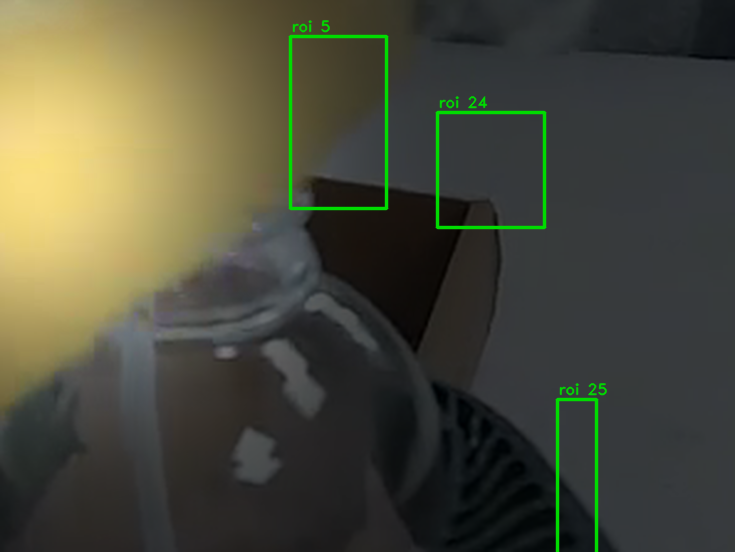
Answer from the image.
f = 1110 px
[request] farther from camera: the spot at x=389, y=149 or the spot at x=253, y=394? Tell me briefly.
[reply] The spot at x=389, y=149 sits farther back.
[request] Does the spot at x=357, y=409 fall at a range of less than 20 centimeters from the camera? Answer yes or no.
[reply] yes
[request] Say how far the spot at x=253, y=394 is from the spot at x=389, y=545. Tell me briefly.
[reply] My estimate is 1.9 centimeters.
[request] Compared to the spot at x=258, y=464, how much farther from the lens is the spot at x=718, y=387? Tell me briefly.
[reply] by 20.9 centimeters
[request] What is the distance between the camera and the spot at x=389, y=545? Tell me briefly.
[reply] That's 10.2 centimeters.
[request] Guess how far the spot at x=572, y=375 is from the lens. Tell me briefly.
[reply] 30.5 centimeters or so.
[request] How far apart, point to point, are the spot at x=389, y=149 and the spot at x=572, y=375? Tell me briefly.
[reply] My estimate is 11.8 centimeters.
